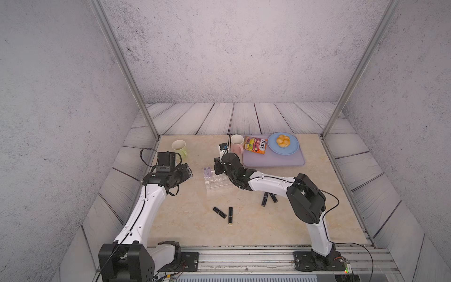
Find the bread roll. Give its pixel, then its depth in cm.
(283, 141), 115.1 cm
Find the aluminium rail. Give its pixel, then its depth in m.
(228, 260), 0.759 m
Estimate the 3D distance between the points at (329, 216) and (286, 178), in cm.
47.8
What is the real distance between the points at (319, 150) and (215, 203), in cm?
74.8
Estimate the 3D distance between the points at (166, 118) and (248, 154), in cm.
58.9
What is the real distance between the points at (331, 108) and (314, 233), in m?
0.821
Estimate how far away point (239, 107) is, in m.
1.100
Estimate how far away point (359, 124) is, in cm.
93.5
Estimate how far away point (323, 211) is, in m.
0.559
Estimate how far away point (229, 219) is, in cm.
85.7
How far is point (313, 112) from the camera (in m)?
1.131
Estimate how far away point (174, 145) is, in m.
1.061
